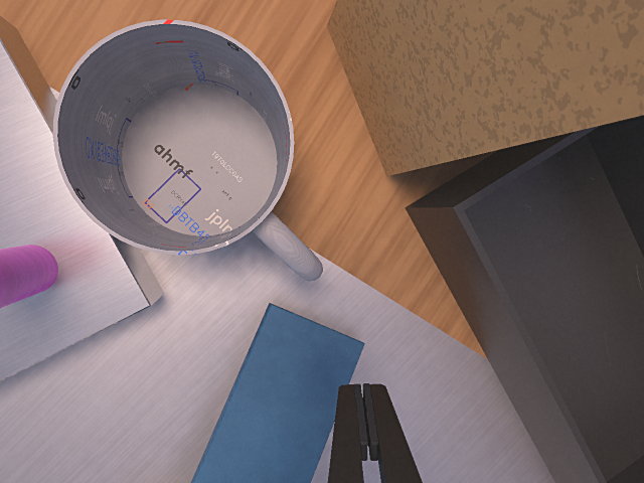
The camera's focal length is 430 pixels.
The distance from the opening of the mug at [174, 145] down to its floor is 0.062 metres.
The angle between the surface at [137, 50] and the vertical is 0°.
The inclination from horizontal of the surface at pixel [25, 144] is 0°.
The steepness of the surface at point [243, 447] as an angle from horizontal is 10°.
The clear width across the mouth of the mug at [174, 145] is 0.071 metres.
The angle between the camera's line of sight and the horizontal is 80°.
